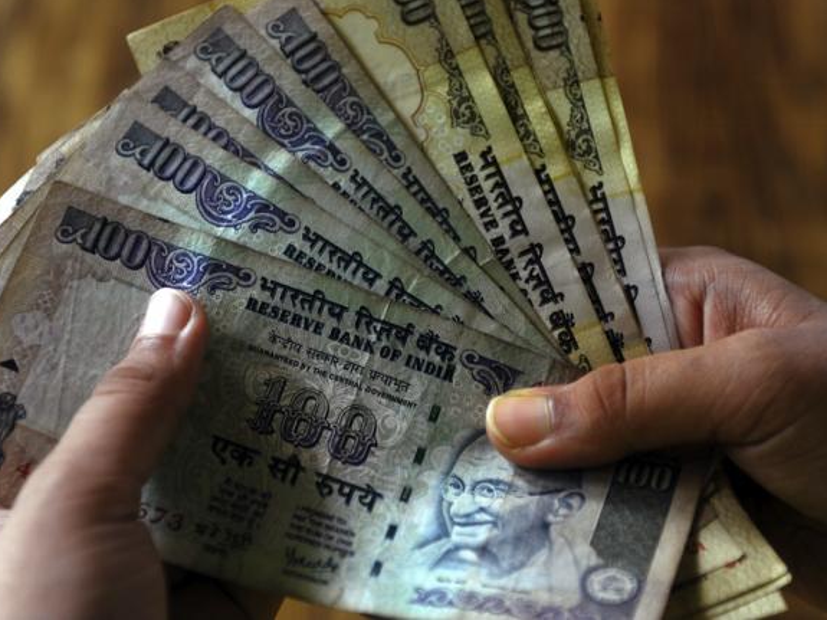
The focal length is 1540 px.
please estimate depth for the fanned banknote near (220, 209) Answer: 35 centimeters
